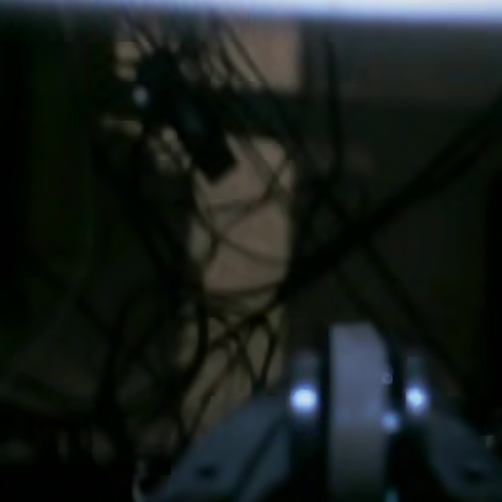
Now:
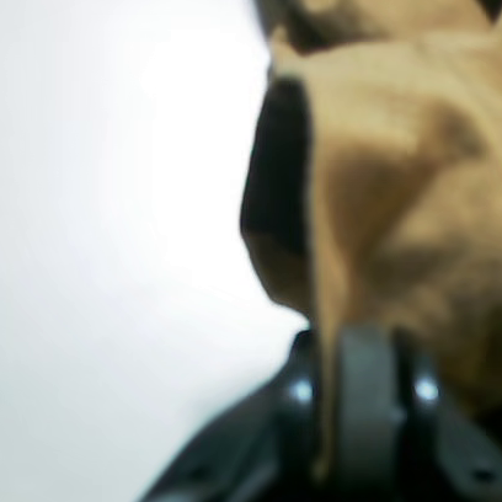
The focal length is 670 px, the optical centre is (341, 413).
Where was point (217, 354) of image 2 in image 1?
out of view
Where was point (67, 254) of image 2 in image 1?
out of view
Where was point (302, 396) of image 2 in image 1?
on the gripper
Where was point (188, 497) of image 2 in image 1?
on the gripper
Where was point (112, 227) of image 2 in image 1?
out of view
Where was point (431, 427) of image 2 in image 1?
on the gripper
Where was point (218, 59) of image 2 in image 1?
out of view
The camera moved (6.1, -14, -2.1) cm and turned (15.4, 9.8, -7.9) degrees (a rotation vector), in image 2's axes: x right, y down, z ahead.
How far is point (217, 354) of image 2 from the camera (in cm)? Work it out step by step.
Match in image 1: out of view, so can't triangulate
Depth ≈ 18.8 cm
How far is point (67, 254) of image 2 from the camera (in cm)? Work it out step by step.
Match in image 1: out of view, so can't triangulate
Depth ≈ 18.9 cm
